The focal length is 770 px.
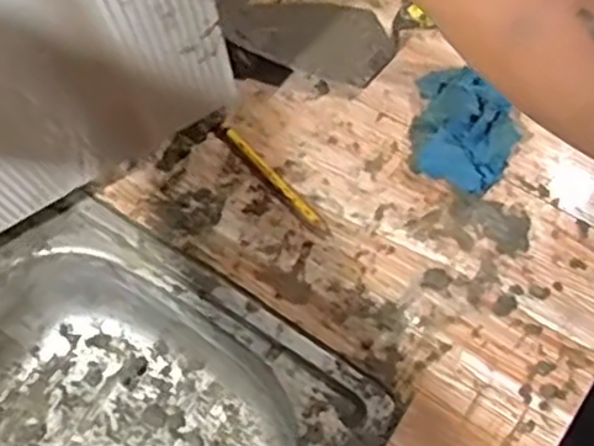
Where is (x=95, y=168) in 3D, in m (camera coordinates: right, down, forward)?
(-0.179, -0.048, 0.700)

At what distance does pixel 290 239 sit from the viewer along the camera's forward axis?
67.6 centimetres

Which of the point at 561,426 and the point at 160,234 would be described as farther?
the point at 160,234

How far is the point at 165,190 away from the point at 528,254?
13.01 inches

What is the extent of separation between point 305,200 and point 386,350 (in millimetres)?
158

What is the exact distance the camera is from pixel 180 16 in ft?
1.747

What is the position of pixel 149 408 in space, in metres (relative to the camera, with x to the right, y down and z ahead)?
(-0.143, 0.180, 0.746)

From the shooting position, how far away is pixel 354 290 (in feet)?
2.128

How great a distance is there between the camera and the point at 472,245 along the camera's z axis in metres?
0.660

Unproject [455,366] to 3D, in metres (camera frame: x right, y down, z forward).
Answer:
(0.128, 0.116, 0.607)

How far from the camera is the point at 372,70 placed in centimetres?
75.7

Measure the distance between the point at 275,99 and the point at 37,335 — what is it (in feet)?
1.082

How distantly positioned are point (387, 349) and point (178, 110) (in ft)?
0.841

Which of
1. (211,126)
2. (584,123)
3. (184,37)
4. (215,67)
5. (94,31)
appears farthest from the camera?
(211,126)

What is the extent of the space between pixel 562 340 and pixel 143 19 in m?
0.404

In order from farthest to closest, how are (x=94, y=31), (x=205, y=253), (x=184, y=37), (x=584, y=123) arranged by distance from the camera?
(x=205, y=253)
(x=184, y=37)
(x=94, y=31)
(x=584, y=123)

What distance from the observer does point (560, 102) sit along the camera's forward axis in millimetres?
388

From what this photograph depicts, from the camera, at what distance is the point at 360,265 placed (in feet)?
2.165

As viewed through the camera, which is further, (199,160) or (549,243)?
(199,160)

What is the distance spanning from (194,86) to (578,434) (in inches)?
49.27

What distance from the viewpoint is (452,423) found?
58.6 centimetres

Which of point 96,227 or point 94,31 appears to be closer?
point 94,31

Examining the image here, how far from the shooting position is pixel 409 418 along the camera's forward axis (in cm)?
59.1
